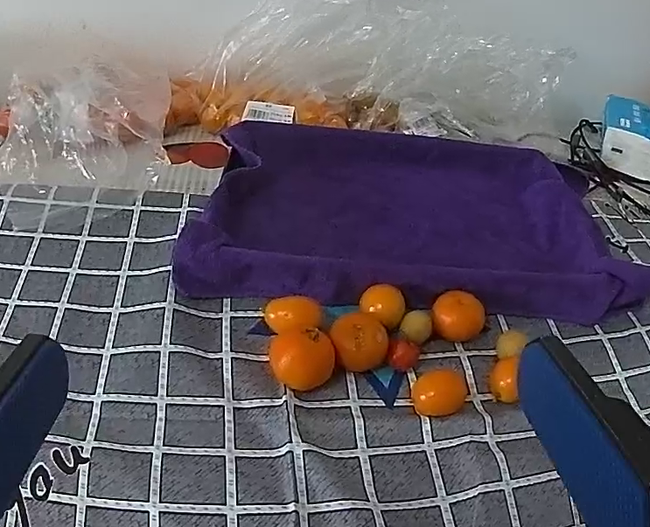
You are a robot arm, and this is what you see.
What is the distance between the camera and point (185, 375)? Roughly is fine.
Answer:
Roughly 34 centimetres
How far from the camera would you say point (68, 516) is? Roughly is fine.
Answer:
Roughly 26 centimetres
How far does point (222, 220) lie from the point of view of this shot? Roughly is fine.
Answer:
Roughly 42 centimetres
What is the depth value of point (68, 272)? Roughly is fine.
Answer:
Roughly 40 centimetres
